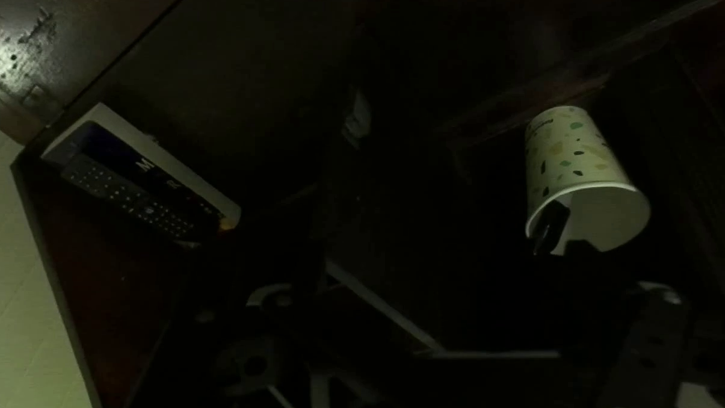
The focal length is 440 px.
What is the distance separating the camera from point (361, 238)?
244 mm

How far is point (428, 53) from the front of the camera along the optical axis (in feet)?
1.243

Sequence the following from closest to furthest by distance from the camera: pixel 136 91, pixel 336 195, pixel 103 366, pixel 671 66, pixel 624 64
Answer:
pixel 336 195 → pixel 671 66 → pixel 624 64 → pixel 136 91 → pixel 103 366

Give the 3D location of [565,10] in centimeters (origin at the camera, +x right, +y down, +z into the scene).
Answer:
(15.7, -15.0, 34.0)

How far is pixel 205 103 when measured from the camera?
0.442m

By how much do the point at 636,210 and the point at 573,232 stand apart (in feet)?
0.182

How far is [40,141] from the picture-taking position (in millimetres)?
495

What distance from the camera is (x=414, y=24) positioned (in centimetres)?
36.0

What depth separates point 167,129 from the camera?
0.473 metres

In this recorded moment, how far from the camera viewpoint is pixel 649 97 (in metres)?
0.330

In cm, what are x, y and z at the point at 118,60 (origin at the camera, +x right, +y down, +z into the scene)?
(-22.7, -13.4, 41.2)

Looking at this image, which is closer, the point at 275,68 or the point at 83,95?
the point at 275,68

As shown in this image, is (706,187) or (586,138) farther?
(586,138)

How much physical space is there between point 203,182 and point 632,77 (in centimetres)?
44.2

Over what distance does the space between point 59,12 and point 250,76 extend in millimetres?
166

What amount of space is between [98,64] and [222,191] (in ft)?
0.619

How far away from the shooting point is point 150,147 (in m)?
0.475

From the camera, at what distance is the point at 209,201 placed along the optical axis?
0.514 meters

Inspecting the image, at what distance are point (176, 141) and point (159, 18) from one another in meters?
0.144

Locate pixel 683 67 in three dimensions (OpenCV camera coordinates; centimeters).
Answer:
(23.5, -10.1, 32.3)

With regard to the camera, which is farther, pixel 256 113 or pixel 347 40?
pixel 256 113

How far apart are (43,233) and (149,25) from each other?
281mm

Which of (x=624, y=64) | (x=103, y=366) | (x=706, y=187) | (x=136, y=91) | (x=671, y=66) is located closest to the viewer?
(x=706, y=187)
